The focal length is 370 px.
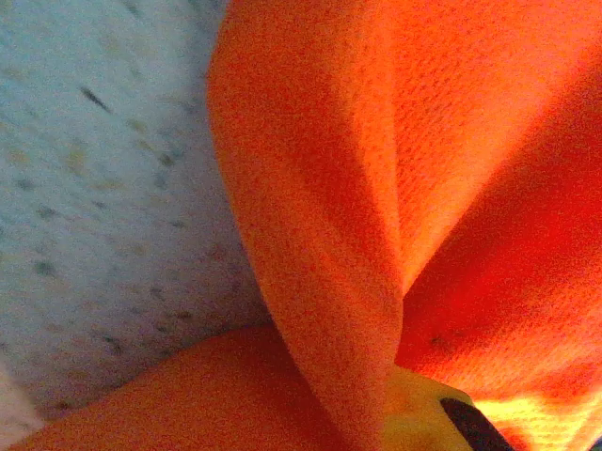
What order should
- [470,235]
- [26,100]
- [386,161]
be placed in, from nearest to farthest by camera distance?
[26,100]
[386,161]
[470,235]

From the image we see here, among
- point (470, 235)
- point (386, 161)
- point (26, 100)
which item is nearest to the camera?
point (26, 100)

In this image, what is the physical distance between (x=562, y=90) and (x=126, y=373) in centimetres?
10.7

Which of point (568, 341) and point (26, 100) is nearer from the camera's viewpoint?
point (26, 100)

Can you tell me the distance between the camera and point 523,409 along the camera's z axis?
0.11 meters

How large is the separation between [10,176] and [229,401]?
47mm

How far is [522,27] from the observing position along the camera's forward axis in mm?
66

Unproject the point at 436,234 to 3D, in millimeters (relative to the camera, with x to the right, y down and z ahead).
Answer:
(30, 2, 81)

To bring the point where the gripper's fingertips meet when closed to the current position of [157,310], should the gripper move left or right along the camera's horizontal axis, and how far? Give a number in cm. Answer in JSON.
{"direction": "left", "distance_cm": 2.8}

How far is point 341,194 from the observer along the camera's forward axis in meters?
0.06

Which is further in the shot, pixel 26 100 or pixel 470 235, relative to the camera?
pixel 470 235

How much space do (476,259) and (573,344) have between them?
3.9 cm

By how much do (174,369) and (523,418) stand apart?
0.11 metres

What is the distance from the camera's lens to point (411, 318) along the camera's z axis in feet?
0.31

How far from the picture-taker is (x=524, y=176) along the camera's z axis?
0.08 metres

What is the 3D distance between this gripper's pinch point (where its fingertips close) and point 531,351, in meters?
0.06

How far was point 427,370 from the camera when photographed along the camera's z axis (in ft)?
0.32

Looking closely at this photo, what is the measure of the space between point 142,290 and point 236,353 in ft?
0.07

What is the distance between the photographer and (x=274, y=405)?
61 mm

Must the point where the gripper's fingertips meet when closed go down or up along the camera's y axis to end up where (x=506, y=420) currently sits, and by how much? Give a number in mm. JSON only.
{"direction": "down", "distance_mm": 25}

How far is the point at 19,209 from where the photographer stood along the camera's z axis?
5.1 centimetres

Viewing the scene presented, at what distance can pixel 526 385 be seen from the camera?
0.336 ft

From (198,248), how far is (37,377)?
3.8 centimetres

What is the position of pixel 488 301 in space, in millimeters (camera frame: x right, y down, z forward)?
(48, 20, 93)

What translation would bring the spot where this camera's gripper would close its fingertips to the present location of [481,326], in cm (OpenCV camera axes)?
(4.6, -0.8, 0.2)

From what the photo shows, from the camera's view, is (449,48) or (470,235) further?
(470,235)

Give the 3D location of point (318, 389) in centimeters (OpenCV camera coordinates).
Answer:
(0.3, 2.8, 6.2)
